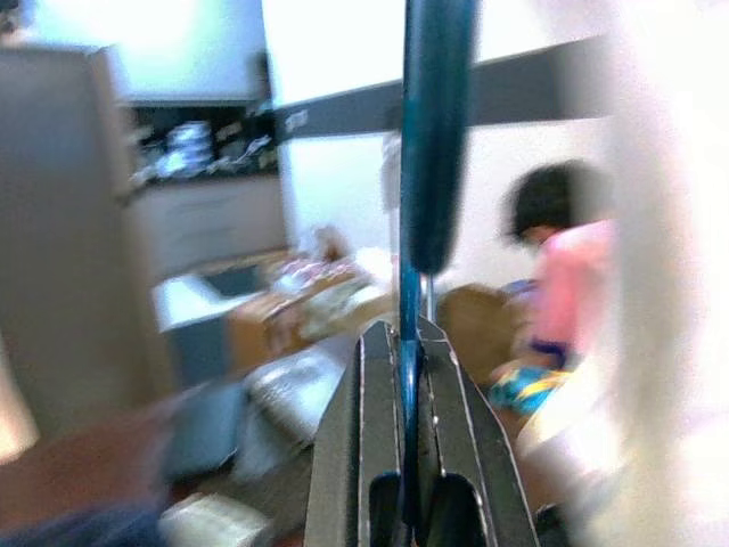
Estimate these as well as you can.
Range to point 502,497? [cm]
6.4 cm

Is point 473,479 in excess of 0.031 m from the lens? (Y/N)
Y

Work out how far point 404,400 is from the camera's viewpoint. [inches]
3.1 in

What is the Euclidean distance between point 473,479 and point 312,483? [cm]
2.3 cm

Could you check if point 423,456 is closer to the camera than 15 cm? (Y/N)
Y

